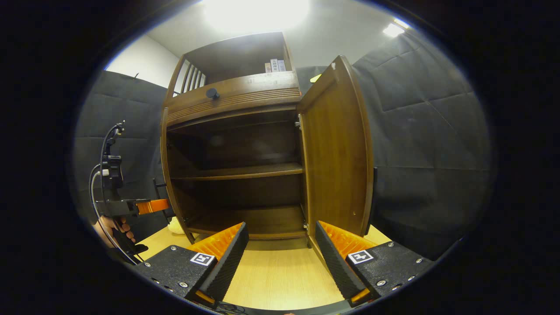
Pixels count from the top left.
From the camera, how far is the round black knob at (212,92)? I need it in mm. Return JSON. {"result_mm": 378}
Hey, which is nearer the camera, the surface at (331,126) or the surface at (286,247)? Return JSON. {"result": "surface at (331,126)"}
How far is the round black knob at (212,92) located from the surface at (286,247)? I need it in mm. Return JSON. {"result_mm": 749}
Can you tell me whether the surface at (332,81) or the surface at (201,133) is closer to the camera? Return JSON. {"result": "surface at (332,81)"}
